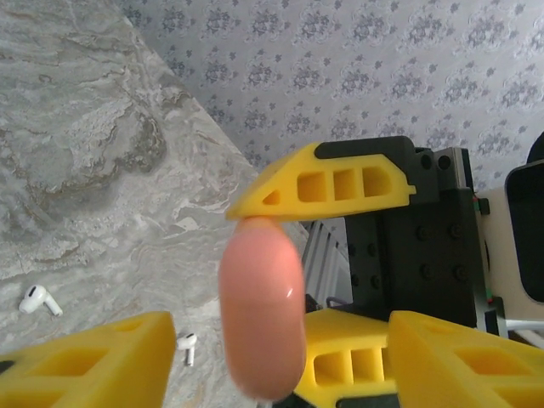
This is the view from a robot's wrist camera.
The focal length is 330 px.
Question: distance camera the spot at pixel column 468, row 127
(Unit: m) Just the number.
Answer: 0.572

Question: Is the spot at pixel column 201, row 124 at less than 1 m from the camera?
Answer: yes

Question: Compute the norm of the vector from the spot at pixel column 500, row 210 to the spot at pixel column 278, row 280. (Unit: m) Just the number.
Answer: 0.110

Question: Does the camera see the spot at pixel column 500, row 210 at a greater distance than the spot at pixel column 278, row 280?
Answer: yes

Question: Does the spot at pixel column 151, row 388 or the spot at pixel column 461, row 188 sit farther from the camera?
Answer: spot at pixel column 461, row 188

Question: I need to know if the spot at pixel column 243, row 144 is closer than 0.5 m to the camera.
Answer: no

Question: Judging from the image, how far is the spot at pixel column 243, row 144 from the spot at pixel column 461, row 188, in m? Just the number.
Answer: 0.584

